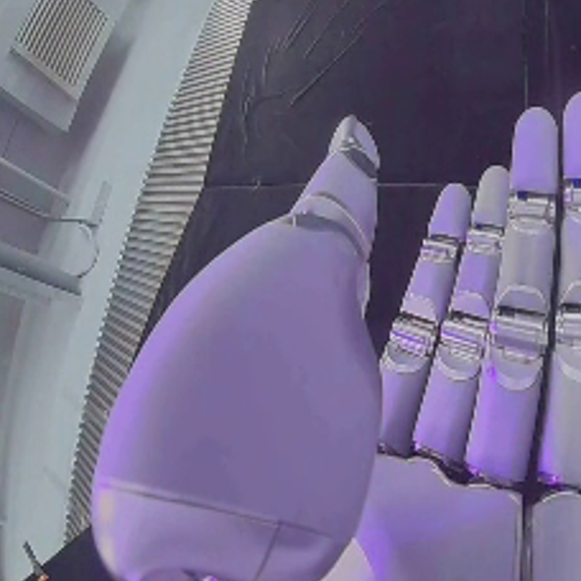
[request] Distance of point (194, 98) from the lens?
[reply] 135 centimetres
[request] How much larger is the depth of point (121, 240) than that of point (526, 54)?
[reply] 88 centimetres
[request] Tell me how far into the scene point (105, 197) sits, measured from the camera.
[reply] 166 centimetres
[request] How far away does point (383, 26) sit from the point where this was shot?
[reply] 86 centimetres
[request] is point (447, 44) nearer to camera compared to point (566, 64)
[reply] nope
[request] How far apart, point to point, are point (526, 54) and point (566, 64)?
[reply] 10 centimetres
